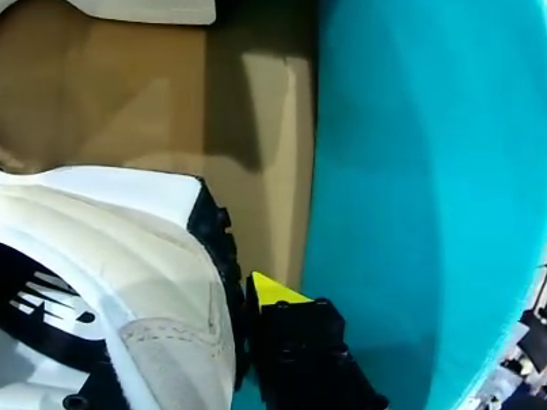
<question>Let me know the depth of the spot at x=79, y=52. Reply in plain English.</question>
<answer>Somewhere near 11.2 centimeters.</answer>
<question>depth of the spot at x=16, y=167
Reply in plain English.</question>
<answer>Roughly 11.5 centimeters from the viewpoint.</answer>
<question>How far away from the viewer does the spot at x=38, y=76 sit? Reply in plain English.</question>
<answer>10.7 centimeters.</answer>
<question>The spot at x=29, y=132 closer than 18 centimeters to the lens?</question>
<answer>Yes.</answer>
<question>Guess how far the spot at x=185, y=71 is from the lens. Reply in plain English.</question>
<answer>13.3 centimeters from the camera.</answer>
